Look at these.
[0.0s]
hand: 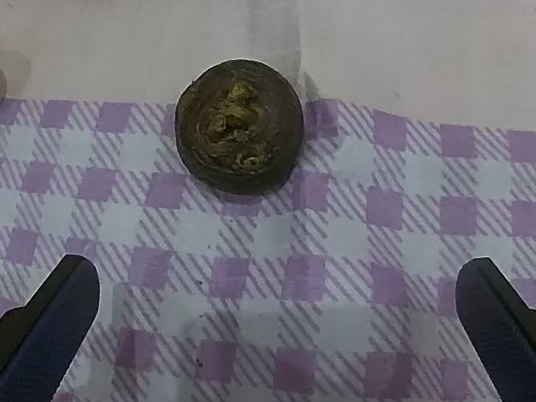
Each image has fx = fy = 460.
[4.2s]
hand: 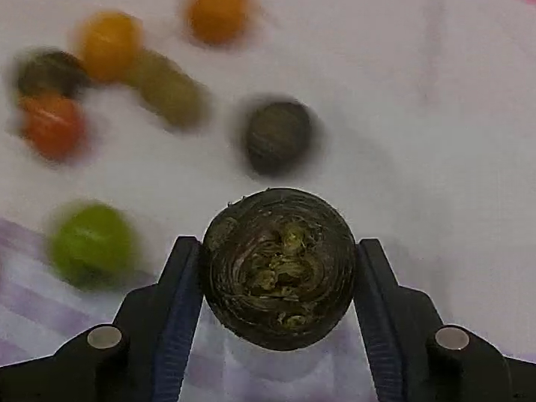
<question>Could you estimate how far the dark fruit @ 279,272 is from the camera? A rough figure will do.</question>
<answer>10 centimetres</answer>
